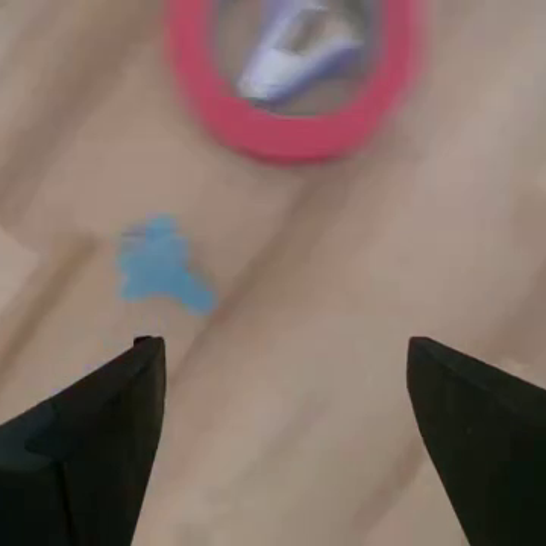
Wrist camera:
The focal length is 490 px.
- Tallying items from right to left across the image, does the red roll at (293, 138) get tallied before the small blue scrap at (163, 270)?
- yes
- If a robot misplaced the red roll at (293, 138) onto the small blue scrap at (163, 270)'s location, which direction in the image fixes it, right or left?
- right
- Suppose the image is mirrored top-to-bottom; is the red roll at (293, 138) then positioned higher in it than the small blue scrap at (163, 270)?
- no
